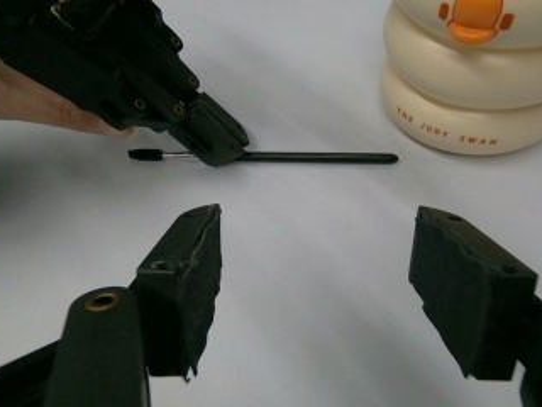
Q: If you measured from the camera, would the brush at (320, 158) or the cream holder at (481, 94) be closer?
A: The closer one is the cream holder.
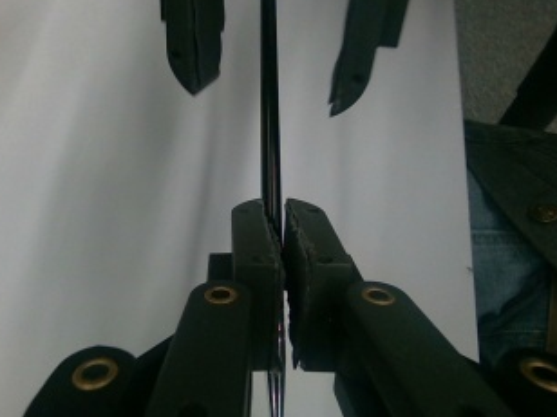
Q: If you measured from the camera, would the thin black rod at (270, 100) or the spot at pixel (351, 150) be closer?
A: The closer one is the thin black rod at (270, 100).
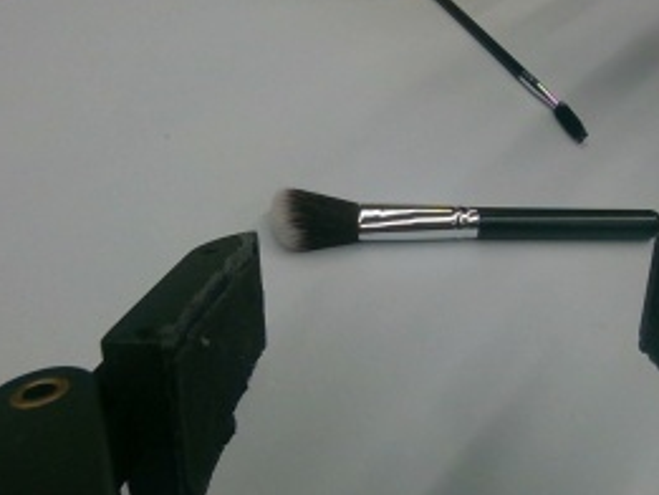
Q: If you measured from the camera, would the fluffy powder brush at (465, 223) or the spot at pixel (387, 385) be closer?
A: The closer one is the spot at pixel (387, 385).
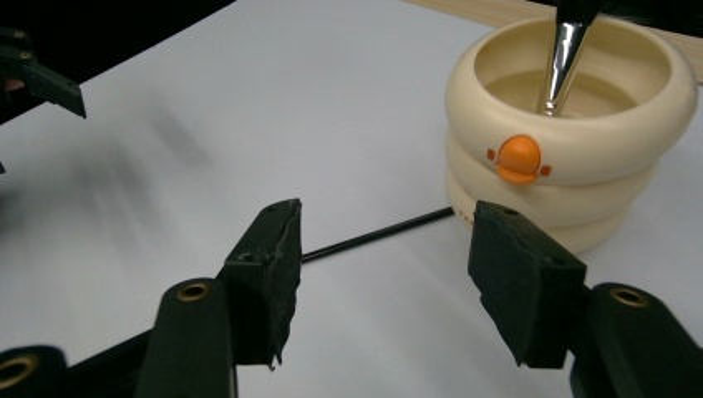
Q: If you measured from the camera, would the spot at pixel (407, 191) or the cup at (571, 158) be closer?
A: The closer one is the cup at (571, 158).
